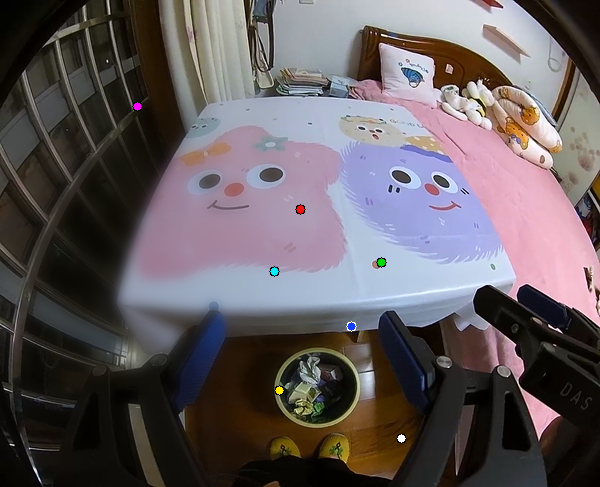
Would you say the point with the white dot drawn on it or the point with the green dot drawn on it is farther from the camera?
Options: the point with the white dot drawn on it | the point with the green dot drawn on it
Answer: the point with the white dot drawn on it
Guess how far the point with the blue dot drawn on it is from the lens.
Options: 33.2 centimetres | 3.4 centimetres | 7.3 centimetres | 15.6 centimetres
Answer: 33.2 centimetres
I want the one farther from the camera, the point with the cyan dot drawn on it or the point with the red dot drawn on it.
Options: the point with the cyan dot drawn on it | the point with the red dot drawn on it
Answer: the point with the red dot drawn on it
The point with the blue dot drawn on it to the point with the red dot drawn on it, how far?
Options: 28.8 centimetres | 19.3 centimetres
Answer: 19.3 centimetres
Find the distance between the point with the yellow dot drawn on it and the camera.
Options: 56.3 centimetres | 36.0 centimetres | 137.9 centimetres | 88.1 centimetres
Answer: 56.3 centimetres
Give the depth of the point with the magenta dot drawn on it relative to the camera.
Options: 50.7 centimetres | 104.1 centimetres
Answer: 50.7 centimetres
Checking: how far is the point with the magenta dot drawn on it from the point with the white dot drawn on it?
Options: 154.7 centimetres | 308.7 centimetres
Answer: 154.7 centimetres
